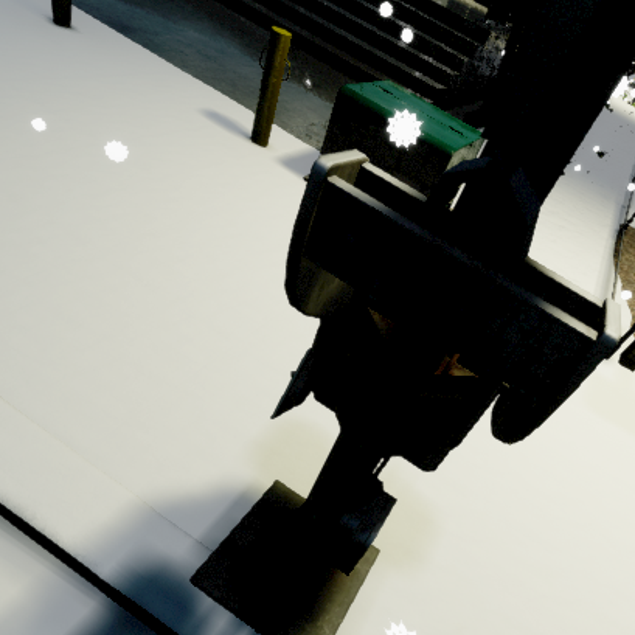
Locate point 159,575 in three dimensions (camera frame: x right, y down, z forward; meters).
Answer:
(-0.70, 1.16, 2.17)

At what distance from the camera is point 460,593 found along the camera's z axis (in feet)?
8.09

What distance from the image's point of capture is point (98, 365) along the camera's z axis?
9.98 ft

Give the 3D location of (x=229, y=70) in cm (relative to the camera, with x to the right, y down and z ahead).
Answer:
(-126, -363, 828)

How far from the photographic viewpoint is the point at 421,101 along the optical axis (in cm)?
605

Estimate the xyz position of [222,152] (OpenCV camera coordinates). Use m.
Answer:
(-0.98, -1.72, 5.81)

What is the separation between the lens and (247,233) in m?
4.71

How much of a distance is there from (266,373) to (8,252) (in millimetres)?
1857

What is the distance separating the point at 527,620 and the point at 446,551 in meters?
0.56

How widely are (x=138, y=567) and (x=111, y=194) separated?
10.7 ft

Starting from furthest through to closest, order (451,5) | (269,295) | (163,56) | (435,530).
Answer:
(451,5), (163,56), (269,295), (435,530)

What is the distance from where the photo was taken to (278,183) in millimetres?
5689

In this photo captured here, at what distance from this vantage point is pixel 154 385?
3051 mm

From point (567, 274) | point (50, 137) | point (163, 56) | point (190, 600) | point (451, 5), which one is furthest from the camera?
point (451, 5)

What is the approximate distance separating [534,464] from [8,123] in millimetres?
5242

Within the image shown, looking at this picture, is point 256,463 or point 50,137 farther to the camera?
point 50,137

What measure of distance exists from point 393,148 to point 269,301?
7.85 feet

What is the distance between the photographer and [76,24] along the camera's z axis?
24.4ft

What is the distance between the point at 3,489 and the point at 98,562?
21.9 inches

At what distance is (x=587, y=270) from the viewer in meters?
7.15

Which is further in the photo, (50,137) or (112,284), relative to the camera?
(50,137)

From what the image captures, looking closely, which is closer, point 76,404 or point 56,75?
point 76,404

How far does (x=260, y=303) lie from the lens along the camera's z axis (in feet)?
13.1
